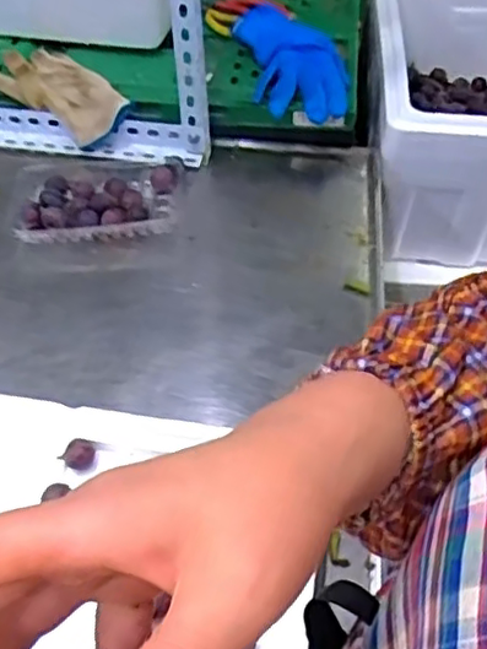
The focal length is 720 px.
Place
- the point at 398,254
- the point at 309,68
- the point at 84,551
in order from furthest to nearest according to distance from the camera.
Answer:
the point at 398,254 → the point at 309,68 → the point at 84,551

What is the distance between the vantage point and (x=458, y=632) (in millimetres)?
232

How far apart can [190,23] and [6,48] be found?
30.3 centimetres

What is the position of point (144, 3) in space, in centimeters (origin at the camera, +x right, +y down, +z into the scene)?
(-11.7, -37.7, 84.8)

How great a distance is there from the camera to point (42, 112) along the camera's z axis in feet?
2.745

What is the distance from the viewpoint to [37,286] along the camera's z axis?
28.03 inches

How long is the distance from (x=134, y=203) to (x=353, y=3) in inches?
17.83

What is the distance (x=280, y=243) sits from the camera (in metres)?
0.746

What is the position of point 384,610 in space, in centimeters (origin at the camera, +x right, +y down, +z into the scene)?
(5.7, 11.5, 29.6)

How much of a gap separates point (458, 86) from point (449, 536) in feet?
3.084

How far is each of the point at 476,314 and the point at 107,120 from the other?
59.4cm

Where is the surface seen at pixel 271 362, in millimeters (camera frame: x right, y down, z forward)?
(25, 34, 648)

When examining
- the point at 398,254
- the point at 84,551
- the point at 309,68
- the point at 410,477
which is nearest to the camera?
the point at 84,551

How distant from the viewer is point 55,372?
64.9 cm

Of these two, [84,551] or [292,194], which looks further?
[292,194]

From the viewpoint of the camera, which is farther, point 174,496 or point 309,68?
point 309,68

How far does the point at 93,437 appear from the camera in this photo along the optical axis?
0.565 meters

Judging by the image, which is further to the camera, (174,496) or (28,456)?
(28,456)

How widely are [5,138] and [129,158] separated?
15.4 cm

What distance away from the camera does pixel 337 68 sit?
32.53 inches

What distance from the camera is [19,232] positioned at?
741mm

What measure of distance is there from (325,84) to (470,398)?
0.596 m

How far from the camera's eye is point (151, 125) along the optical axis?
0.828 meters
